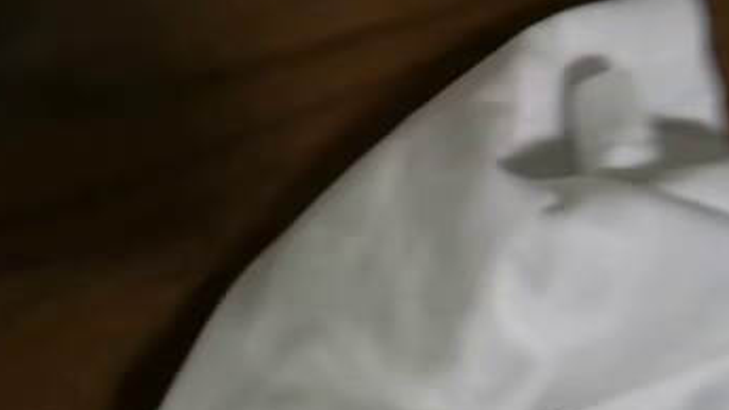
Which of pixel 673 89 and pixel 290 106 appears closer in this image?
pixel 290 106

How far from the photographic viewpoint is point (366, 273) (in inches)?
7.23

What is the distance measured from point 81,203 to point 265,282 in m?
0.05

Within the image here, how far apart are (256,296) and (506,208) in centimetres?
7.0

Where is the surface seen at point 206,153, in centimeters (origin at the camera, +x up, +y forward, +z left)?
(1.4, 17.7, 4.2)

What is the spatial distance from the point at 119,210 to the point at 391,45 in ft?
0.28

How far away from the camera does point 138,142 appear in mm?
172

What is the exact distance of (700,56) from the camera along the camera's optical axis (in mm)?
208

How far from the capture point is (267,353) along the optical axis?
0.573ft

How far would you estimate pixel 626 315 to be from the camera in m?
0.20

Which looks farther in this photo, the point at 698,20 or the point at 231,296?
the point at 698,20

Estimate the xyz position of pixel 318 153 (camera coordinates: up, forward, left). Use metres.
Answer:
(0.014, 0.185, 0.013)

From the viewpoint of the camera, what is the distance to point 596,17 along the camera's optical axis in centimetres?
19.8

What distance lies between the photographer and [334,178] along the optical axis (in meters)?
0.18

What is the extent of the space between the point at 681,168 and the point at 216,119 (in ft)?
0.45

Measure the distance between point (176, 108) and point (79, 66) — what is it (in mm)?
27

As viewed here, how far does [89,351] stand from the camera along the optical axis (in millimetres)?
163

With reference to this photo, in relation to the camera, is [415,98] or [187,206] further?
[415,98]

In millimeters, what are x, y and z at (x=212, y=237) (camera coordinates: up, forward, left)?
(-8, 175, 40)

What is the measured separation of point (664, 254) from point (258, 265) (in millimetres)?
117

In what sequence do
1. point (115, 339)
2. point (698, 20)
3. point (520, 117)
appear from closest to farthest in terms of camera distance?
point (115, 339)
point (520, 117)
point (698, 20)

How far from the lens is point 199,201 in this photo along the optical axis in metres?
0.17

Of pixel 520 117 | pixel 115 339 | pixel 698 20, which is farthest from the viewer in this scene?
pixel 698 20
